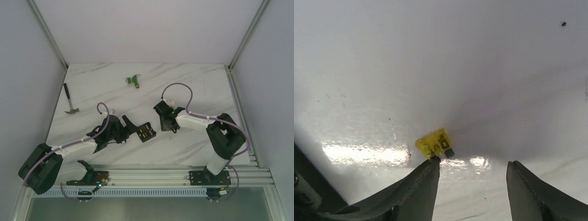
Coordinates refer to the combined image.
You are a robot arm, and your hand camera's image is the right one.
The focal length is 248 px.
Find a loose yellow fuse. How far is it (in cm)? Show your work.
Position in the image: (435, 144)
Endpoints: (423, 153), (451, 140)
Span in pixels = sqrt((451 - 423)^2 + (153 - 140)^2) = 31 px
True span ≈ 1.8 cm
Depth = focal length * true span / span in pixels = 248 * 1.8 / 31 = 14.4 cm
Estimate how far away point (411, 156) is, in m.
0.148
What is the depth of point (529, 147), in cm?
15.4
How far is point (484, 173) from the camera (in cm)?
15.8
